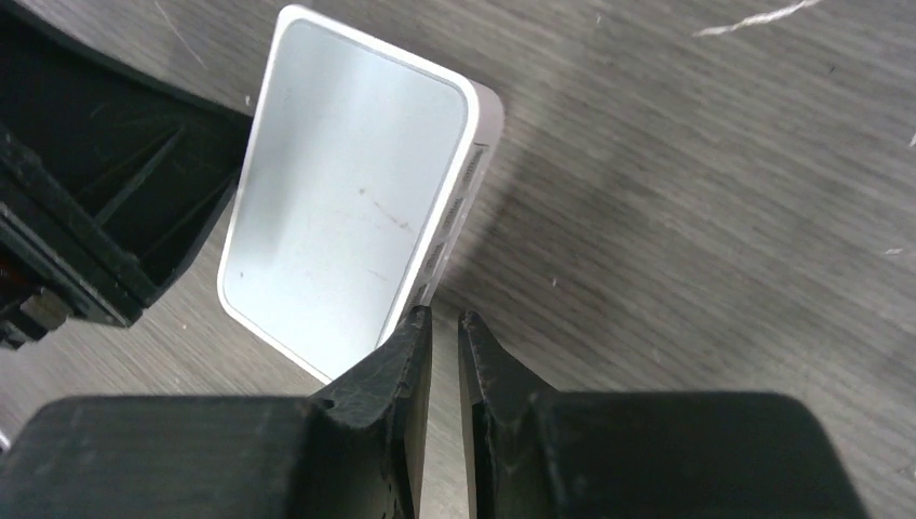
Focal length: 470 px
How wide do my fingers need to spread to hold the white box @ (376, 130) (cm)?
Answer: 7.1 cm.
